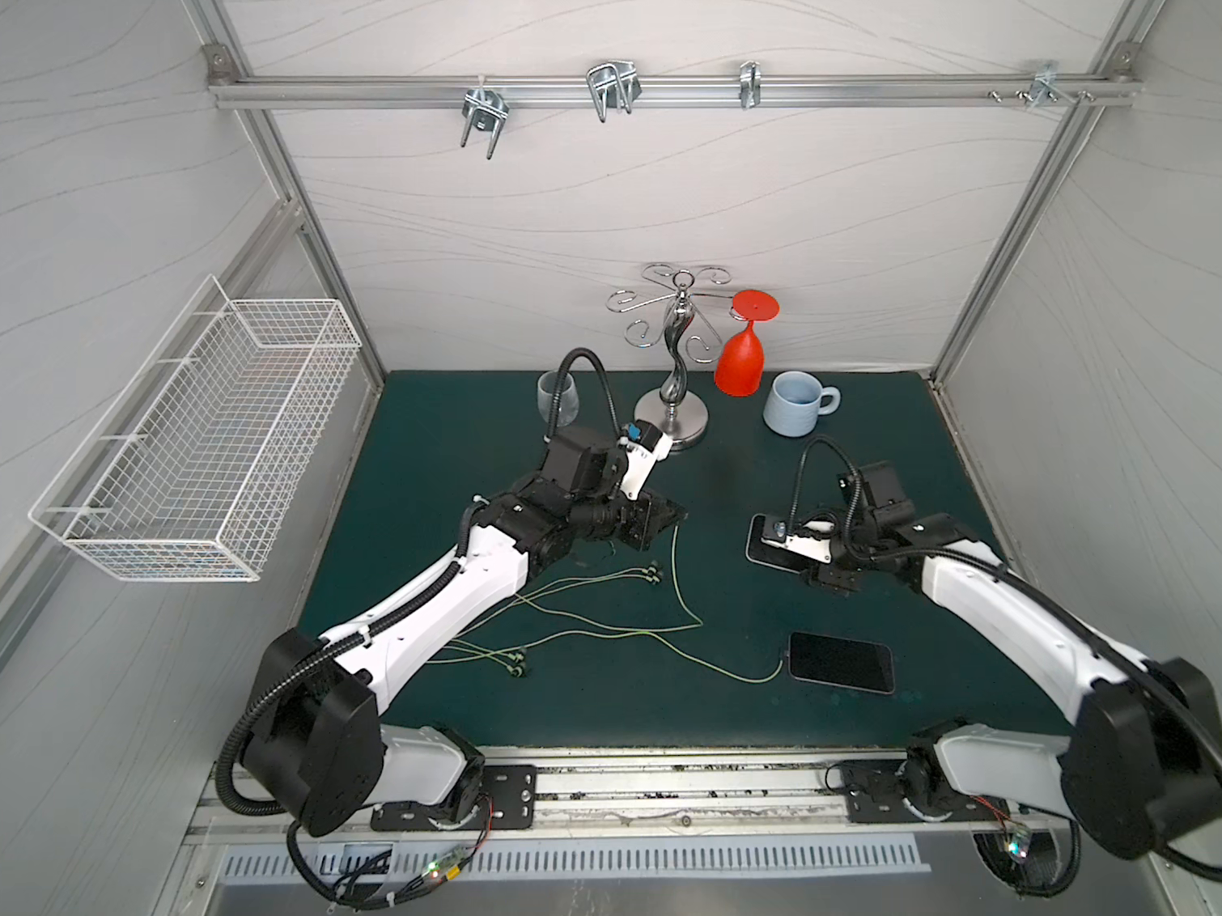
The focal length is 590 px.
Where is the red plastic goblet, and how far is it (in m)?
(739, 371), 0.998 m
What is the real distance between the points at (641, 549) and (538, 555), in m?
0.154
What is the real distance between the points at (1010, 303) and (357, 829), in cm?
129.1
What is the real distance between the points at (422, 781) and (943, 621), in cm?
54.1
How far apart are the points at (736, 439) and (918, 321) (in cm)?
43.8
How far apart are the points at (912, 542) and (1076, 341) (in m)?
0.549
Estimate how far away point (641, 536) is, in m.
0.693
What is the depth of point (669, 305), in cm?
95.5
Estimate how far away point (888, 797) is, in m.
0.749
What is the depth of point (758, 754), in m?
0.793
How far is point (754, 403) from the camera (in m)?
1.152
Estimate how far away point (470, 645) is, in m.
0.880
